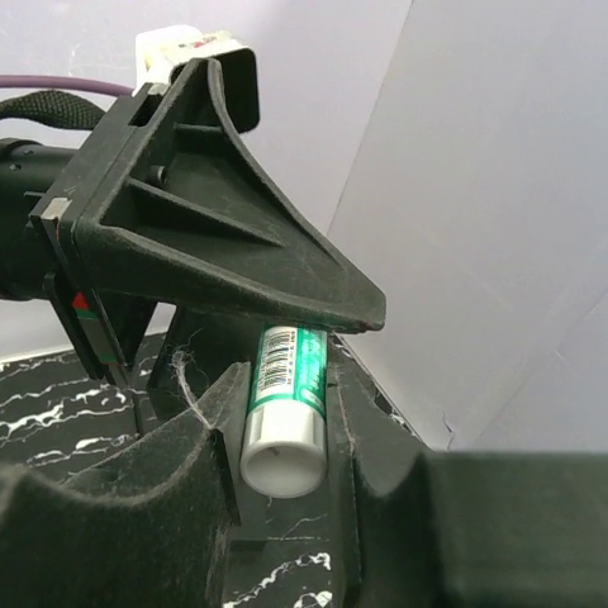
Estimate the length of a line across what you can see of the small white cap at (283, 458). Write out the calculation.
Actual size ~ 2.2 cm
Edge pixels: (283, 400), (283, 498)
Size in the image = 498 - 400 = 98 px
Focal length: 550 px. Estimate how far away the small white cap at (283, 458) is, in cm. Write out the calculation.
Depth = focal length * actual size / size in the image = 550 * 2.2 / 98 = 12.3 cm
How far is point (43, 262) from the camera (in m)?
0.180
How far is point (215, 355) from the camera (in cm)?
19.5
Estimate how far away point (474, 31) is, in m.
0.653
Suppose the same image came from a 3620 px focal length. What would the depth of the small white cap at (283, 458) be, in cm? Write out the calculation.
Depth = focal length * actual size / size in the image = 3620 * 2.2 / 98 = 81.3 cm
